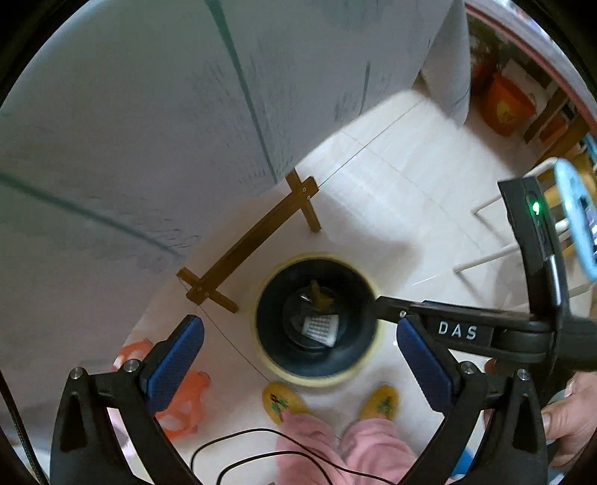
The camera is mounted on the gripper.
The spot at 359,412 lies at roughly 53 centimetres from the camera.
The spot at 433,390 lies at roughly 7 centimetres from the camera.
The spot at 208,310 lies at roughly 63 centimetres from the camera.
